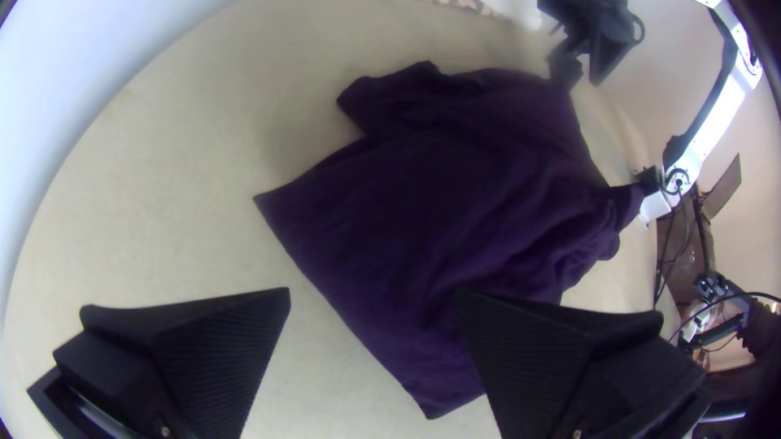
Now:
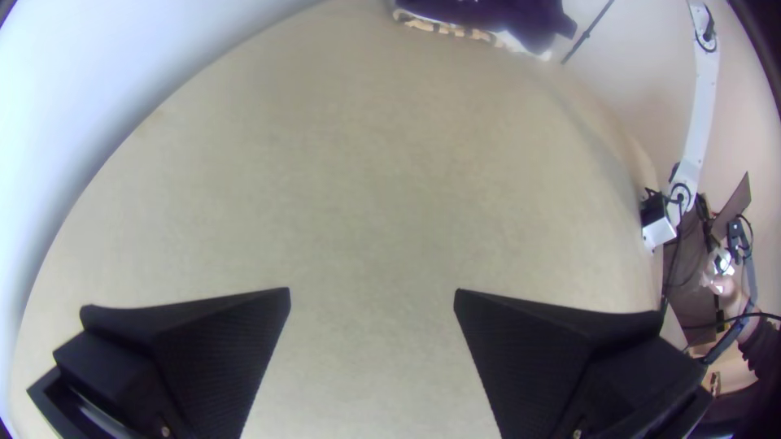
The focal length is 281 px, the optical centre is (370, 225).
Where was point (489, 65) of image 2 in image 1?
[476, 32]
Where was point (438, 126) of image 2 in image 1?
hidden
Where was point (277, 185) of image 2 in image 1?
[250, 157]
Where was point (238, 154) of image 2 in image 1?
[208, 126]
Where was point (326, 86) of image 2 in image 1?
[303, 51]
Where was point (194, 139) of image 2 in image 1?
[161, 115]
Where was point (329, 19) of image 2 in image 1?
out of view
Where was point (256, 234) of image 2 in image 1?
[228, 212]
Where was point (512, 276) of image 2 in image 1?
hidden
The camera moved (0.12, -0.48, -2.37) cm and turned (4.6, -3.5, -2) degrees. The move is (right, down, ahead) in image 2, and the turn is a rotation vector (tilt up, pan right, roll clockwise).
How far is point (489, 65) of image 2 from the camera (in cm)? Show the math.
In image 1: (476, 32)
Lens distortion: too large to triangulate
Estimated depth ≈ 34.9 cm
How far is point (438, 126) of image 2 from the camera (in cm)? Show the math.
In image 1: hidden, so can't triangulate
Estimated depth ≈ 27.8 cm
